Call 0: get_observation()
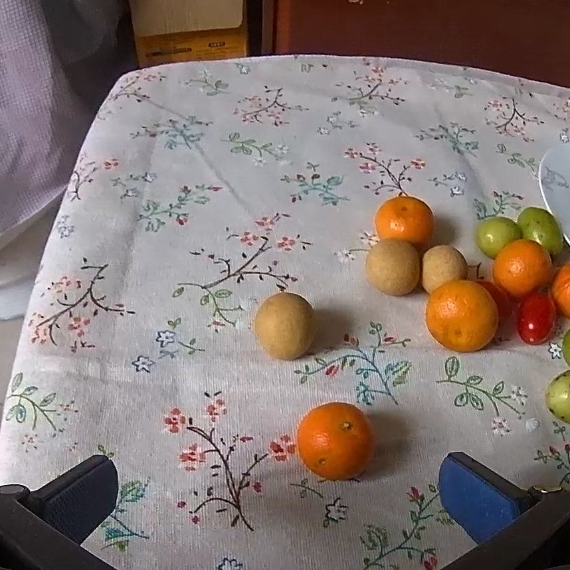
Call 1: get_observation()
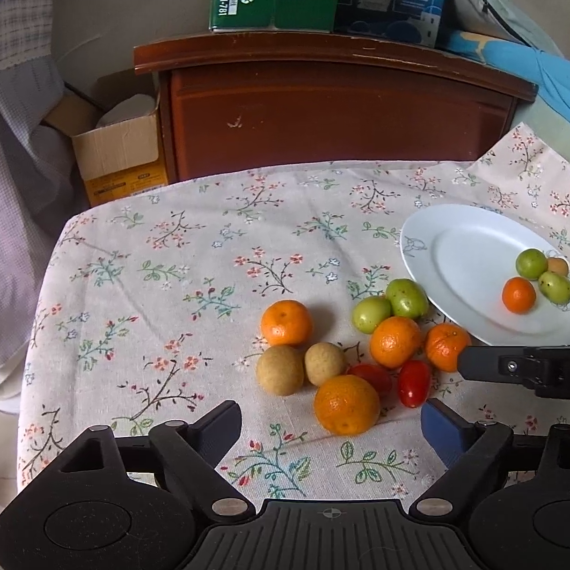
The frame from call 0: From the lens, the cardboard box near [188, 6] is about 17.1 in away.
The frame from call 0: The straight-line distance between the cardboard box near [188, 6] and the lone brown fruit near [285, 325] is 16.8 in.
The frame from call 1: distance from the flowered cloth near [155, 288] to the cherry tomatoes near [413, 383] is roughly 7.8 in
